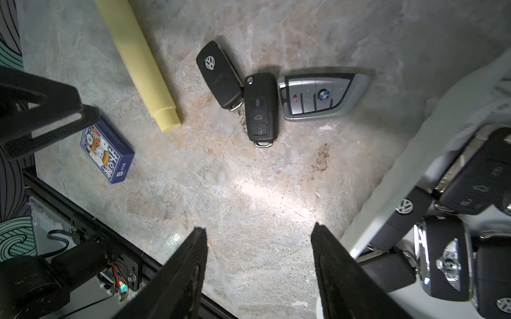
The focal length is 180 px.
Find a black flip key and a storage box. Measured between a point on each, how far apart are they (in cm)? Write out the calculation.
Black flip key: at (261, 99), depth ~ 18.4 cm
Storage box: at (102, 143), depth ~ 27.7 cm
Difference across the image ~ 24.7 cm
Depth difference = 27.7 - 18.4 = 9.3 cm
Straight-line distance = sqrt(difference across the image**2 + depth difference**2) = sqrt(24.7**2 + 9.3**2) = 26.4 cm
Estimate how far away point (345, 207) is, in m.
0.180
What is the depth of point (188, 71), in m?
0.227
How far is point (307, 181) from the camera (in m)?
0.190
